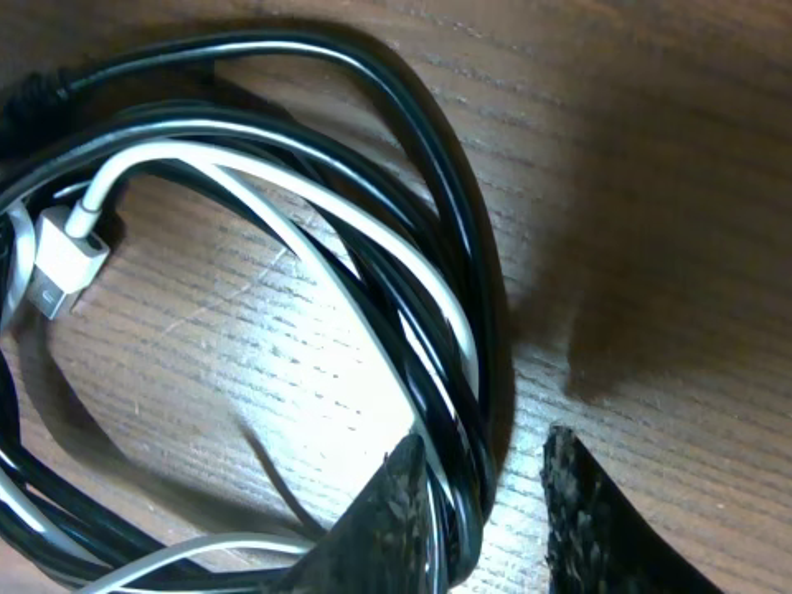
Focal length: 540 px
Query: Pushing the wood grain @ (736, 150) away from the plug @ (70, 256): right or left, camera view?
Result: right
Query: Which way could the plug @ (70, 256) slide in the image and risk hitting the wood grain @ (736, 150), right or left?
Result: right
